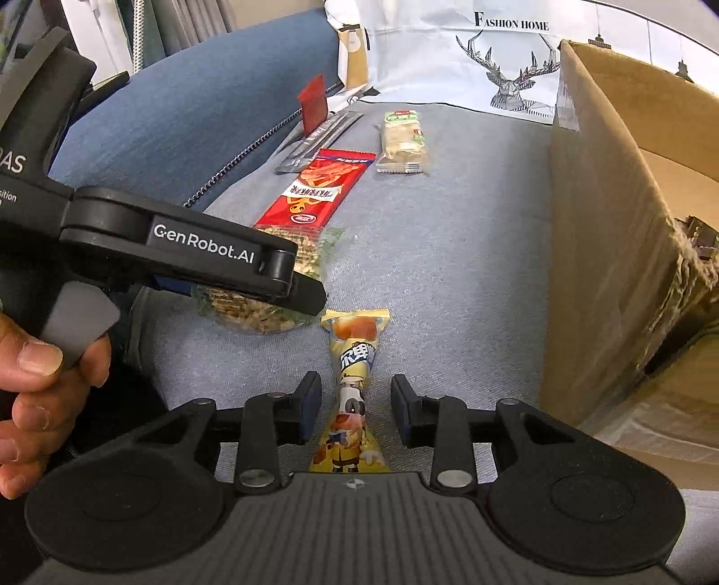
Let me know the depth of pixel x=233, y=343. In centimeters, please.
Looks like 20 centimeters.
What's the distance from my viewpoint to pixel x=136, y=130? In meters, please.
I'd estimate 0.20 meters.
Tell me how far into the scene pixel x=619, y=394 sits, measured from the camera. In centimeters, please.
It's about 7 centimeters away.
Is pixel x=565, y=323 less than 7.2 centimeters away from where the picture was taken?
no
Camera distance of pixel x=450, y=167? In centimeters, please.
It's about 29 centimeters away.
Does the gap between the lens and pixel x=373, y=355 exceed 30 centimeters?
no
